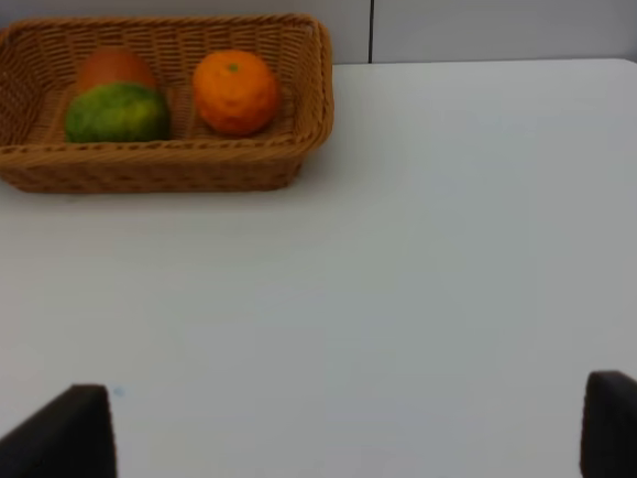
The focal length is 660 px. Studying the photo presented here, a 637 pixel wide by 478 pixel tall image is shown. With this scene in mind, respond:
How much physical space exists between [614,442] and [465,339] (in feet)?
1.110

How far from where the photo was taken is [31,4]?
613 millimetres

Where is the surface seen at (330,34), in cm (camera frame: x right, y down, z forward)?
(1.2, -19.5, 63.8)

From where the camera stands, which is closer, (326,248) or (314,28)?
(326,248)

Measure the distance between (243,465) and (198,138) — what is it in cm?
29.6

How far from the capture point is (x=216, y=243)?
0.508m

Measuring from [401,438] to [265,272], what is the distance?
15.8 centimetres

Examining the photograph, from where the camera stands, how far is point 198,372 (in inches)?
16.94

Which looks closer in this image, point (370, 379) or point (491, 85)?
point (370, 379)

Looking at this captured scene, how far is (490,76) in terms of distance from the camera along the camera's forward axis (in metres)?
0.645

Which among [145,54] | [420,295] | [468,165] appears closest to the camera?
[420,295]

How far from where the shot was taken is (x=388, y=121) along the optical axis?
60.4 cm

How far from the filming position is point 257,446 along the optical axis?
39.3 centimetres

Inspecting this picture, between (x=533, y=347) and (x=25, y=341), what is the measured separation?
338mm

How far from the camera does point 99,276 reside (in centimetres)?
49.0

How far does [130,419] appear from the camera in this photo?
0.410m

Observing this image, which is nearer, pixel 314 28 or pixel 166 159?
pixel 166 159

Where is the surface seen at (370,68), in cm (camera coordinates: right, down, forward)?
(5.2, -16.9, 66.3)

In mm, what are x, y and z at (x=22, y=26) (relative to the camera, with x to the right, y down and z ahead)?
(-262, -188, 597)

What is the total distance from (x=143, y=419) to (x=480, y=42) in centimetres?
46.4

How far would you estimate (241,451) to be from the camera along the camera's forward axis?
0.392 m

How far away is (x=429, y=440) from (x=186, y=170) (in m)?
0.263

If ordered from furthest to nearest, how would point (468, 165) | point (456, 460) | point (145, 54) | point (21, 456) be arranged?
point (145, 54) > point (468, 165) > point (456, 460) > point (21, 456)
